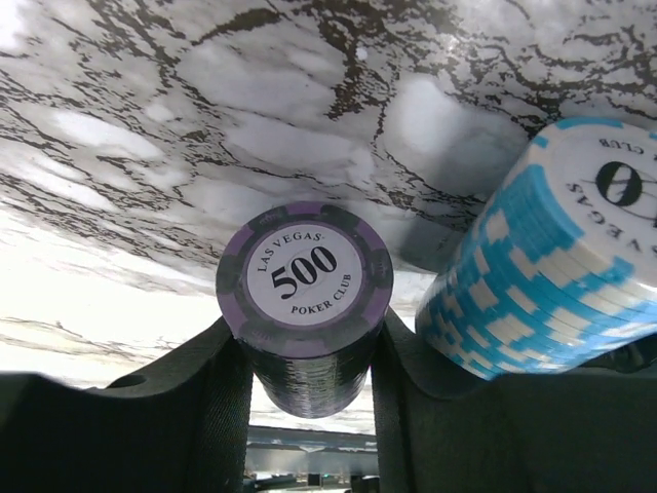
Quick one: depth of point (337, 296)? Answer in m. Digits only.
0.089

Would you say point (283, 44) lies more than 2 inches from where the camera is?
yes

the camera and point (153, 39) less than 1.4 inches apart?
no

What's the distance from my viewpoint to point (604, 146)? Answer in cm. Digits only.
7.5

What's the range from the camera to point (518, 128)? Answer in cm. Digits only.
8.2

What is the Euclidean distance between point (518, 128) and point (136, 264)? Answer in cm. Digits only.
11.5

